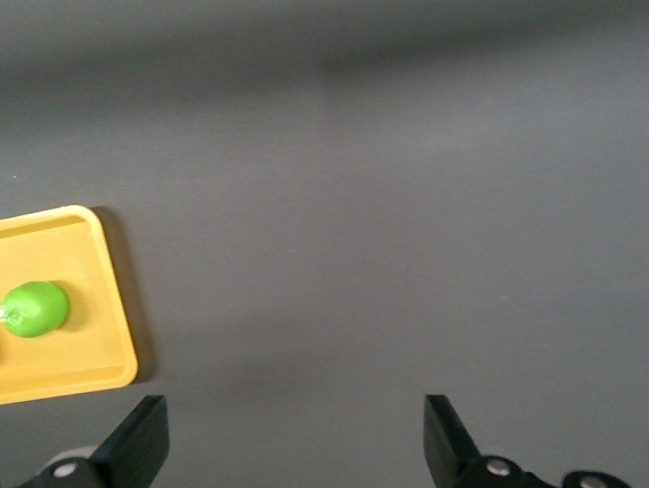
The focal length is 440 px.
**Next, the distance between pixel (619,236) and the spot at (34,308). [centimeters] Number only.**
76.6

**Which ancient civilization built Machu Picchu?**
The Inca

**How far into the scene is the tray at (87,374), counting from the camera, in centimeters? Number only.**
63.8

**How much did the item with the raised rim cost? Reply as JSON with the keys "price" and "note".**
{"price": null, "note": "The photo doesn't show what it cost."}

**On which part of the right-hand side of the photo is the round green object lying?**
None; it's on the left side.

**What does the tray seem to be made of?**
It seems to be made of smooth plastic.

